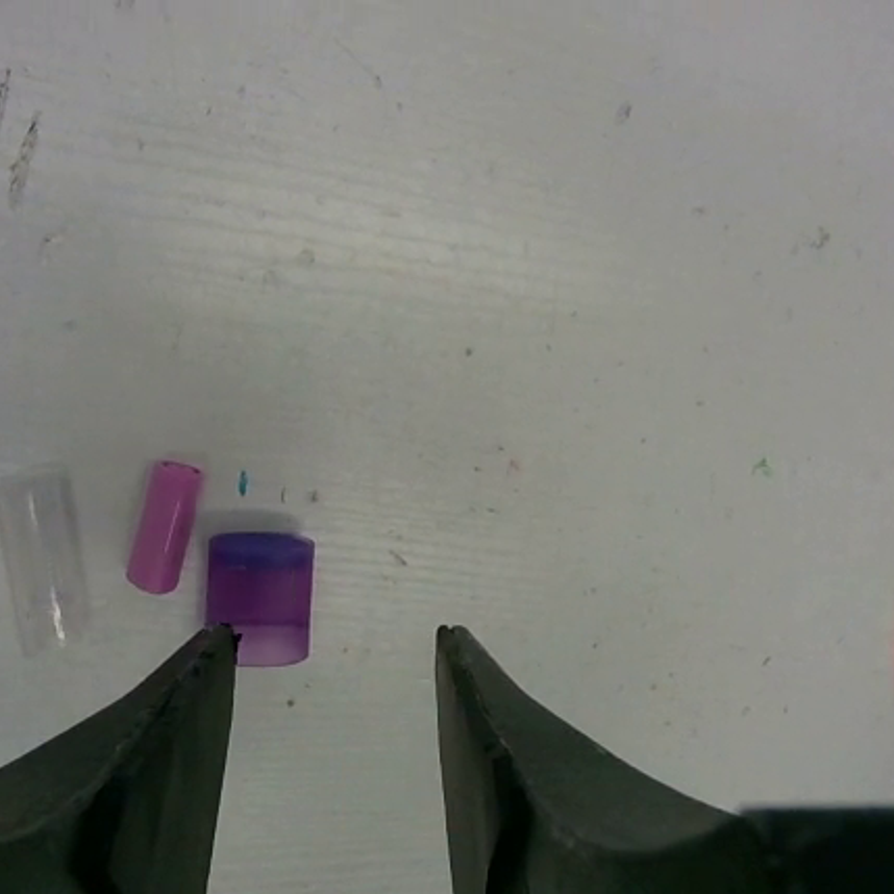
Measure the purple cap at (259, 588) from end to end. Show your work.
True size ≈ 3.3 cm
Edge pixels: (255, 666), (262, 533)
Apparent size = √((262 - 255)² + (666 - 533)²) = 133 px
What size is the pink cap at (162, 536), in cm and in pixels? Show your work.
True size ≈ 3.1 cm
Edge pixels: (150, 590), (179, 462)
Apparent size = √((179 - 150)² + (590 - 462)²) = 131 px
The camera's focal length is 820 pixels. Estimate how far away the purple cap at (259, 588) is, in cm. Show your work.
Depth = focal length · true size / apparent size = 820 · 3.3 / 133 = 20.3 cm
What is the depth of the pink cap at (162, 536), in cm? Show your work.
Depth = focal length · true size / apparent size = 820 · 3.1 / 131 = 19.4 cm
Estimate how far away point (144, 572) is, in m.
0.193
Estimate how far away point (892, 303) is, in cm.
24.8
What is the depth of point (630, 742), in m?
0.265
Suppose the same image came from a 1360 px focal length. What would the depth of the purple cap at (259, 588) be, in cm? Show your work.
Depth = focal length · true size / apparent size = 1360 · 3.3 / 133 = 33.7 cm
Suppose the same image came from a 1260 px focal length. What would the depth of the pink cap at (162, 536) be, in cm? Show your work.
Depth = focal length · true size / apparent size = 1260 · 3.1 / 131 = 29.8 cm
